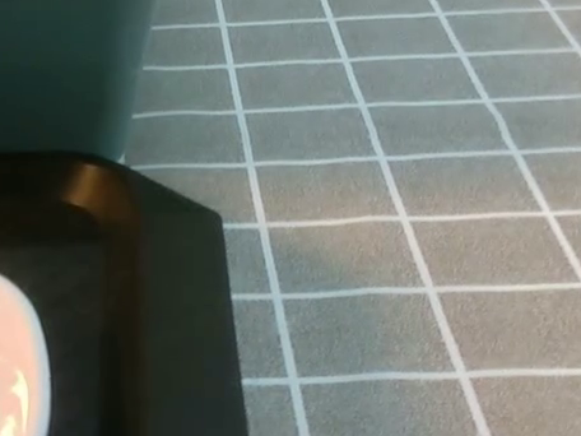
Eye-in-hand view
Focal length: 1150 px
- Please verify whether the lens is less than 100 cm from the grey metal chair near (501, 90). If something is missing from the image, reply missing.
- missing
- Quick check: how far is the grey table near (561, 210) from the spot at pixel (413, 399)? A rough figure will do. If something is missing from the image, reply missing.
- approximately 12 cm
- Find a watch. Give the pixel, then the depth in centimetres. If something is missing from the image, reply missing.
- missing
- Check: the black tray near (179, 402) nearer than 10 cm to camera? If something is missing from the image, reply missing.
- no
